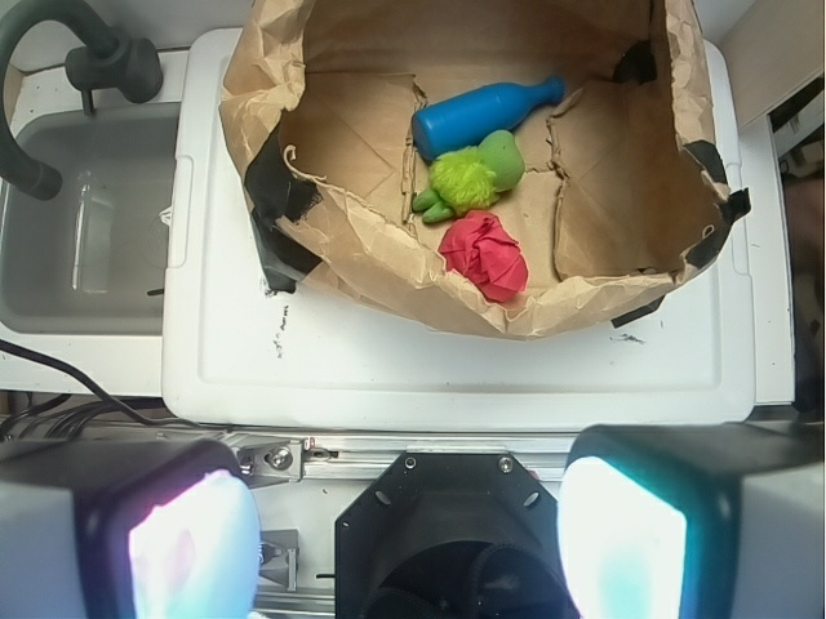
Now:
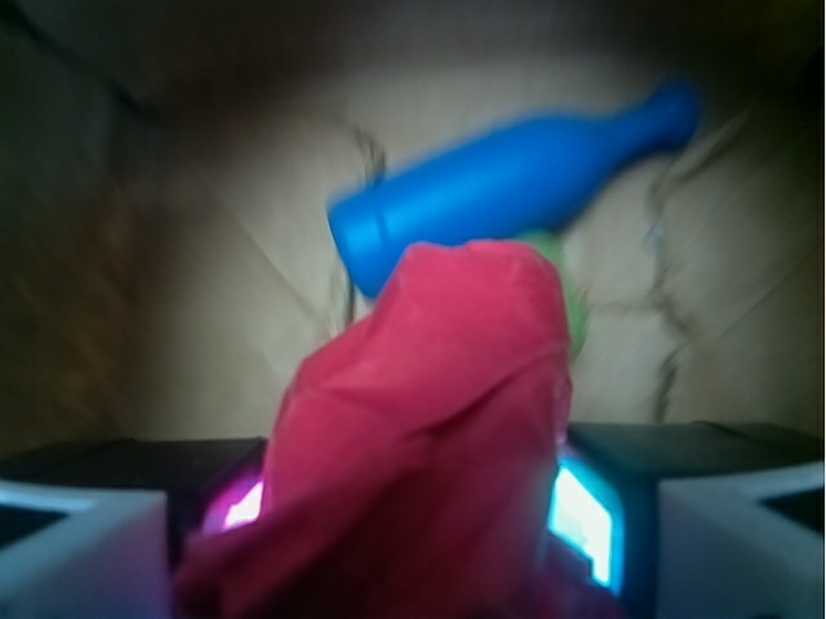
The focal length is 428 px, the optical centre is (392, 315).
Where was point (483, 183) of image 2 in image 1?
[480, 106]
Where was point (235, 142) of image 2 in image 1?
[348, 89]
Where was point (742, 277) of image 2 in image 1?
[585, 156]
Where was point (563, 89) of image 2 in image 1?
[508, 76]
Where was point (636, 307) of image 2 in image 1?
[542, 169]
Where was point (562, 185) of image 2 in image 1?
[510, 110]
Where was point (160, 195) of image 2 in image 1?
[303, 113]
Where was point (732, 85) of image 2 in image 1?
[580, 76]
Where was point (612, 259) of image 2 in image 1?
[531, 149]
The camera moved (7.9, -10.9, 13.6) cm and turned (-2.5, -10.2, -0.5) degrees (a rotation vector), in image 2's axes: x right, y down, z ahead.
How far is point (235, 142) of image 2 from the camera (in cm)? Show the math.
Match in image 1: (348, 89)
Lens distortion: small
Corrected for the turn = (348, 89) rotated by (2.5, 10.2, 0.5) degrees = (426, 65)
Disparity in x = 426 - 235 = 191 px
Pixels from centre = 426 - 392 = 34 px
Depth = (focal length * move right - pixels from centre * move ahead) / disparity = (428 * 7.9 - 34 * 13.6) / 191 = (3381.2 - 462.4) / 191 = 2918.8 / 191 = 15.3 cm
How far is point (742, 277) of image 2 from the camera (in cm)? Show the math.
Match in image 1: (585, 156)
Lens distortion: too large to triangulate
Depth by eye ~ 11.8 cm
